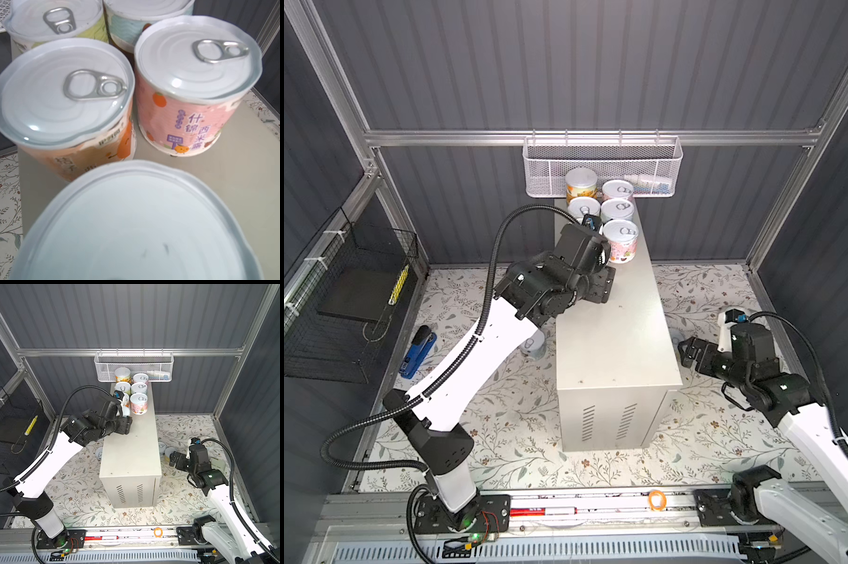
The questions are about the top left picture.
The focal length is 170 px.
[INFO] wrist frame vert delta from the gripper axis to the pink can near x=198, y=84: 7.6 cm up
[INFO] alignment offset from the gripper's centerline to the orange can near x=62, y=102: 4.0 cm left, 6.9 cm up
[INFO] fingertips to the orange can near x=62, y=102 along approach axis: 2.7 cm
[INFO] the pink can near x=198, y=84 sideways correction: 3.3 cm right
